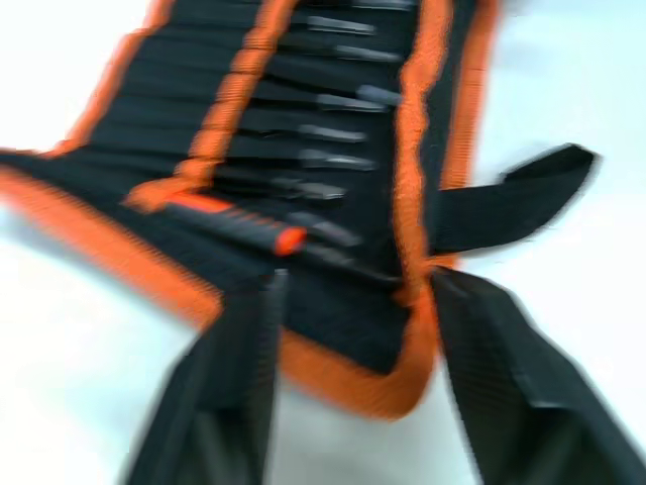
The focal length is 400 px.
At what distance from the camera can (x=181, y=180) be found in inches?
5.41

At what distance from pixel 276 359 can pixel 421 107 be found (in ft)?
0.332

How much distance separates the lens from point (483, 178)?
0.149 meters

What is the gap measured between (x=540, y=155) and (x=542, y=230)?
0.032 metres

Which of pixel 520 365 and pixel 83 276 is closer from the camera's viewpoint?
pixel 520 365

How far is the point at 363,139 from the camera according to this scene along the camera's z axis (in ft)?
0.463

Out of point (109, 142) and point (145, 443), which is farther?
point (109, 142)

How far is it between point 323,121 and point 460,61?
0.206 ft

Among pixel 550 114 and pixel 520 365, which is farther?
pixel 550 114

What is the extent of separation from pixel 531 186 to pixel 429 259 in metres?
0.039

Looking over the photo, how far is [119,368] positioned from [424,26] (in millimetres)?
174

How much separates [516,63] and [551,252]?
8.9 cm

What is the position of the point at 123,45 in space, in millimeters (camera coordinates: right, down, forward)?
(-103, -100, 202)

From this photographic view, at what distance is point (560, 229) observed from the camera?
0.134 meters

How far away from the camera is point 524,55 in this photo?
17.1 cm

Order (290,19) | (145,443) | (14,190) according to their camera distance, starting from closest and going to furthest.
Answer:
1. (145,443)
2. (14,190)
3. (290,19)

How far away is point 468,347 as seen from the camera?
0.073 meters

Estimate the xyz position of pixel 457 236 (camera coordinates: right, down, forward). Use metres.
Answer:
(0.040, -0.001, 0.119)

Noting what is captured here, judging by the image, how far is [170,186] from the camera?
0.442ft

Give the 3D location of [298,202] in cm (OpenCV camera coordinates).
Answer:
(-0.8, -1.3, 13.1)

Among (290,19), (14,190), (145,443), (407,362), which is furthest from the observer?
(290,19)

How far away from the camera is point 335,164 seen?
0.449 ft

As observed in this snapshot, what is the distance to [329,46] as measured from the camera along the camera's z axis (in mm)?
171
